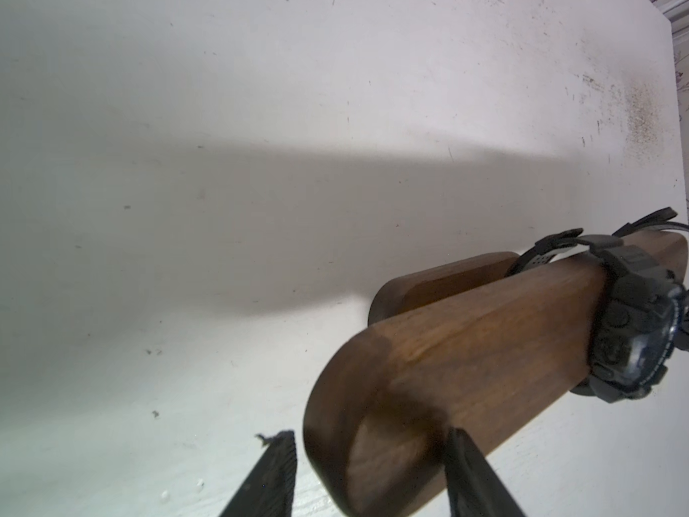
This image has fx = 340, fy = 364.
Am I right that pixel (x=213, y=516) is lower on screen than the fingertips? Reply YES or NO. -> YES
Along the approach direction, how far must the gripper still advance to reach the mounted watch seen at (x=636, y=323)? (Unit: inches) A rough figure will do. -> 2
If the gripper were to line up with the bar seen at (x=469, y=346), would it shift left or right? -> right
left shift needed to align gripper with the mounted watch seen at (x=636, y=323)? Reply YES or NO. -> NO
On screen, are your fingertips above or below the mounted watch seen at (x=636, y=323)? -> below
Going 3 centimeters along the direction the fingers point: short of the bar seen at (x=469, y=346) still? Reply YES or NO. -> NO
